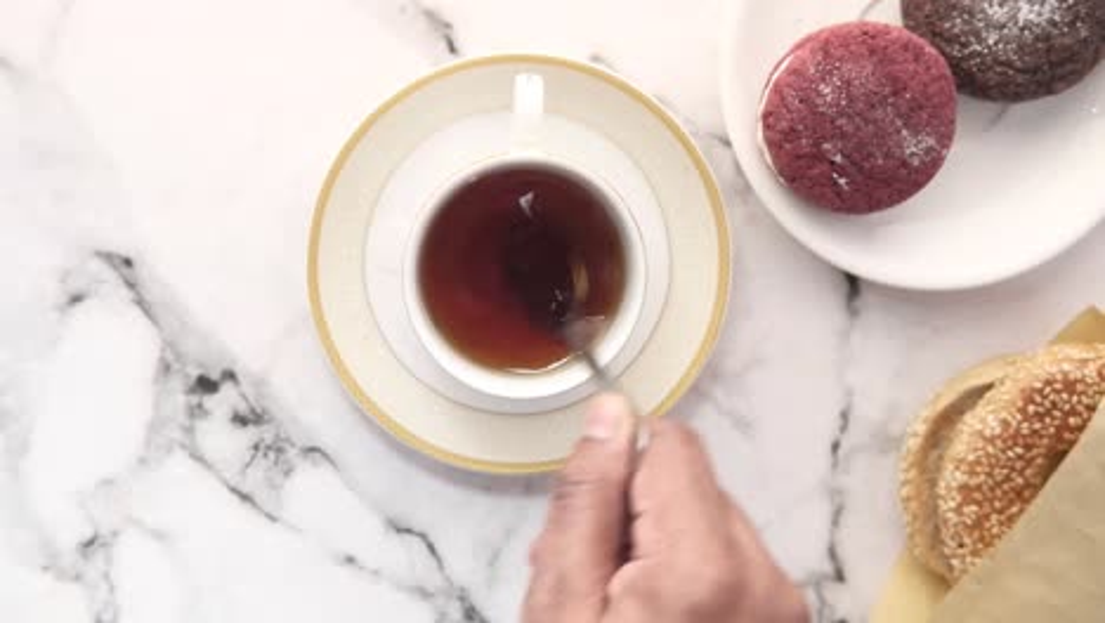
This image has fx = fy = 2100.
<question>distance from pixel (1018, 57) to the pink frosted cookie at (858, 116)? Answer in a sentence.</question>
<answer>Between pixel (1018, 57) and the pink frosted cookie at (858, 116), the distance is 62 mm.</answer>
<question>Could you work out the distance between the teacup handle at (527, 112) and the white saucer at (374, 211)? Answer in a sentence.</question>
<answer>The teacup handle at (527, 112) and the white saucer at (374, 211) sit about 64 mm from each other.</answer>
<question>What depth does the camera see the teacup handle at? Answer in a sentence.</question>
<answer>From where the picture was taken, the teacup handle is about 728 mm away.</answer>
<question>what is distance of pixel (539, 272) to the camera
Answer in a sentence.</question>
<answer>The depth of pixel (539, 272) is 738 mm.</answer>
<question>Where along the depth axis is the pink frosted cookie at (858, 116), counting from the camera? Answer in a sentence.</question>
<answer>The range from the camera to the pink frosted cookie at (858, 116) is 728 mm.</answer>
